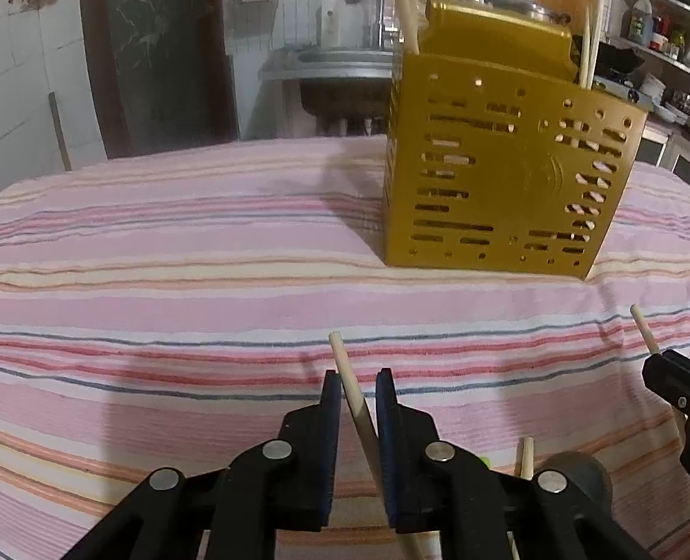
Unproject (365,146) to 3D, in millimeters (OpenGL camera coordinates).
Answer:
(20, 135, -353)

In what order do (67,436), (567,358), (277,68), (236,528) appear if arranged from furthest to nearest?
(277,68)
(567,358)
(67,436)
(236,528)

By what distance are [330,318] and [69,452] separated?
15.4 cm

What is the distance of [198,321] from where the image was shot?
185 millimetres

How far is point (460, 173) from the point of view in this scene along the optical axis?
0.184 metres

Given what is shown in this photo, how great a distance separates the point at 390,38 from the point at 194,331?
4.491ft

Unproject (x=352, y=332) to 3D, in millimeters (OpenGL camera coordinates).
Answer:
(4, -26, -183)

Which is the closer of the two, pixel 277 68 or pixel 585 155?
pixel 585 155

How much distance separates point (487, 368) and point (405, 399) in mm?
45

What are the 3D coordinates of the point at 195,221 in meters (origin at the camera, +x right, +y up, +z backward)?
(-0.112, 0.044, -0.255)

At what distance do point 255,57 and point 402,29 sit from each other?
1374 millimetres

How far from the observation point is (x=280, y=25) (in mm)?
1136

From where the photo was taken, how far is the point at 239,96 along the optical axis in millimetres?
1321

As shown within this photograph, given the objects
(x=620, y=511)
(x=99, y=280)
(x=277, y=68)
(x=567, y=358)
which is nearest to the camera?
(x=620, y=511)

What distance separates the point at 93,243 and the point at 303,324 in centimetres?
19.2

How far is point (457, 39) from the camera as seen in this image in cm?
19.3

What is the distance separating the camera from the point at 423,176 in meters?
0.188

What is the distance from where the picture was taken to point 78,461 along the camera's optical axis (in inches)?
4.71

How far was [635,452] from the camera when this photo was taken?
121 mm

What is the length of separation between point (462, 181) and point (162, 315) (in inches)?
7.16

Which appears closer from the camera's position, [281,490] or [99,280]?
[281,490]

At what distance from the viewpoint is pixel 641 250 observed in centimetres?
24.2

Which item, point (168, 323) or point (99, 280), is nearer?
point (168, 323)
